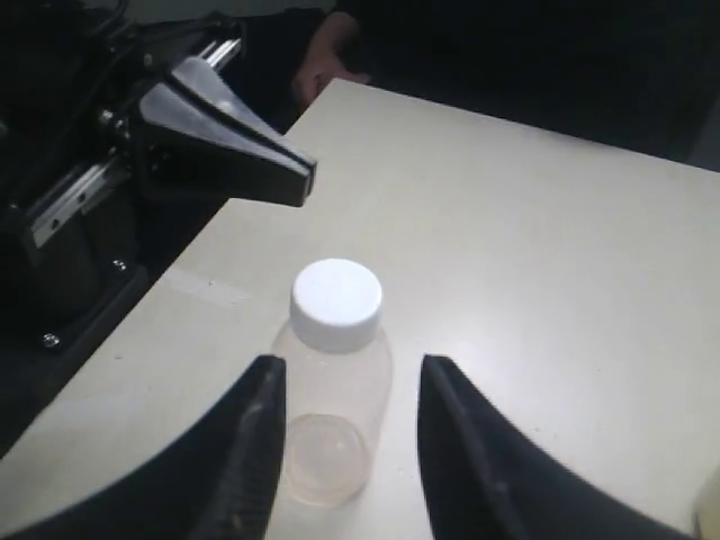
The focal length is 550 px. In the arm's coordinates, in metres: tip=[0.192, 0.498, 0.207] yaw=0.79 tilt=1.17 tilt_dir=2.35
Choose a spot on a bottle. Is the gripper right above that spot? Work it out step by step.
Bottle: at (332, 384)
Spot straight below the gripper: below the picture
Gap right in the picture ≈ -0.004 m
Gap up in the picture ≈ 0.066 m
Picture right, in the arm's axes = (cos(yaw), sin(yaw)) = (cos(0.79), sin(0.79)) = (0.704, 0.710)
Picture up, in the arm's axes = (-sin(yaw), cos(yaw)) = (-0.710, 0.704)
Move = gap right * picture right + gap up * picture up = -0.004 * (0.704, 0.710) + 0.066 * (-0.710, 0.704) = (-0.050, 0.044) m
Target = tip + move = (0.192, 0.498) + (-0.050, 0.044) = (0.142, 0.542) m
Distance to move = sqrt((-0.050)^2 + 0.044^2) = 0.067 m
Lined up (within 0.02 m)? 0.067 >= 0.02, so no
